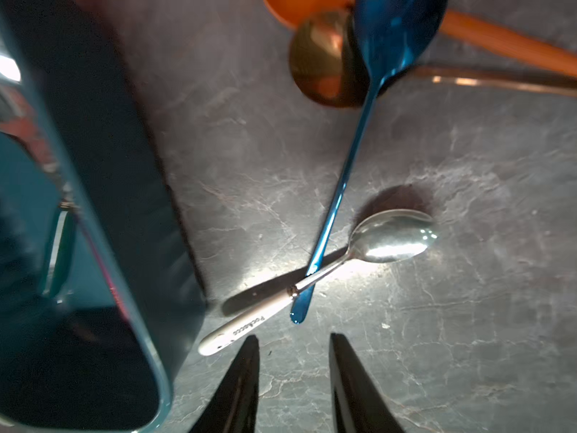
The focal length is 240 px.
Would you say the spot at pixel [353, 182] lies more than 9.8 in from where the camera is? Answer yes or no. no
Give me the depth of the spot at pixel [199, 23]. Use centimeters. 13.7 cm
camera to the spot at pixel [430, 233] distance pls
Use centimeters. 14.6 cm
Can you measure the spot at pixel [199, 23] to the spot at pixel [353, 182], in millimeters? 123 mm
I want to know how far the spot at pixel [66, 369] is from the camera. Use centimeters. 19.0 cm
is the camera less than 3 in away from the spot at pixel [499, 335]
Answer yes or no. no
